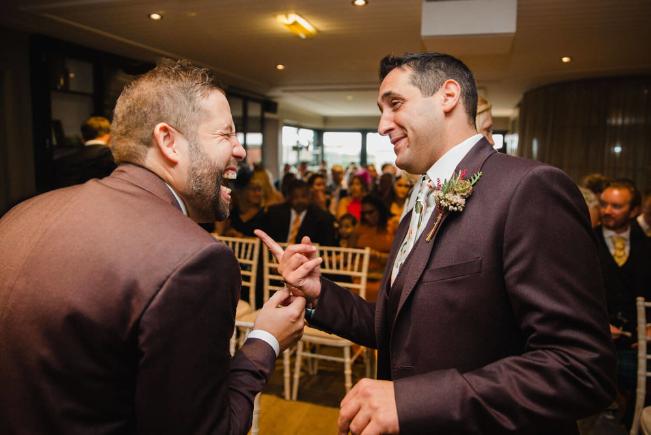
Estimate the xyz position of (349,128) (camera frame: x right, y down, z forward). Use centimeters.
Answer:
(90, -340, 1638)

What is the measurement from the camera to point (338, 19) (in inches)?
185

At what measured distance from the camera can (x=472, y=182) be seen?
3.62ft

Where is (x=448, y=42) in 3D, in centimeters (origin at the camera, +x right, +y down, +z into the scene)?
(123, -174, 428)

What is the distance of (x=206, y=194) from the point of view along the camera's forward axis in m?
1.12

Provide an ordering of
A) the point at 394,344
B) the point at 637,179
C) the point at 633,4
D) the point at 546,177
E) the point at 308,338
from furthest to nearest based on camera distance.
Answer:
1. the point at 637,179
2. the point at 633,4
3. the point at 308,338
4. the point at 394,344
5. the point at 546,177

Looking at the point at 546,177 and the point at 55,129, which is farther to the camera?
the point at 55,129

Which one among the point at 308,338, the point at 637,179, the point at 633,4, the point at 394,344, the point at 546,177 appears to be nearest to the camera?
the point at 546,177

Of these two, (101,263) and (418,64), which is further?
(418,64)

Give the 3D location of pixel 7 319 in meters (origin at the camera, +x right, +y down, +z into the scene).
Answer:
(-0.61, 0.19, 0.82)

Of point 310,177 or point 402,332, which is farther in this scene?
point 310,177

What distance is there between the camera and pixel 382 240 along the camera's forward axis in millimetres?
4387

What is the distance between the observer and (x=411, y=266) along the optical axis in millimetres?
1104

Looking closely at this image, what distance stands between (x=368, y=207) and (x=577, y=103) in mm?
6221

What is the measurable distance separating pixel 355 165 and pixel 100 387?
41.9 feet

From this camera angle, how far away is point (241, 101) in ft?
31.2

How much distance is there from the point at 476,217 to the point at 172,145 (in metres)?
0.76

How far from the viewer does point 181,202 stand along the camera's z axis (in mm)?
1116

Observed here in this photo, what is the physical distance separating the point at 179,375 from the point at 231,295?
0.58 feet

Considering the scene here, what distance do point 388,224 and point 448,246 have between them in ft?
11.1

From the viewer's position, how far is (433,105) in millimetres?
1230

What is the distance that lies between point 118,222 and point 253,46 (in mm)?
5684

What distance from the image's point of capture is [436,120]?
1.23 metres
